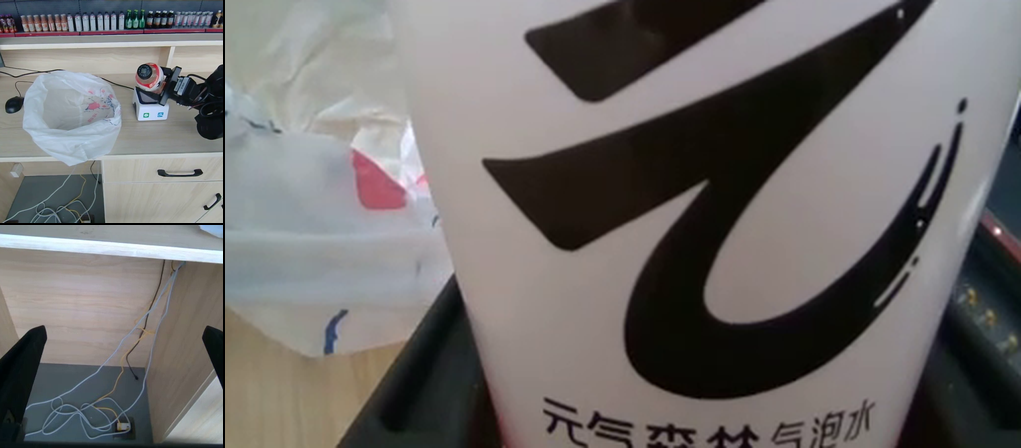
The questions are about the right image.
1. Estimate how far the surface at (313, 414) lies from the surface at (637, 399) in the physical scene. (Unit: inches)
About 7.5 inches.
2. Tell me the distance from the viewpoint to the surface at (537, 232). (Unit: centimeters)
6.4 centimeters, roughly.
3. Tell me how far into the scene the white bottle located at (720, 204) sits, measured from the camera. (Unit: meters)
Approximately 0.059 meters.
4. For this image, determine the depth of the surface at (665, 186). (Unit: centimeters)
I'd say 5.9 centimeters.
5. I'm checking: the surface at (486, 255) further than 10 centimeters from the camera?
no
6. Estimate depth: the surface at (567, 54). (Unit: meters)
0.056 meters from the camera.
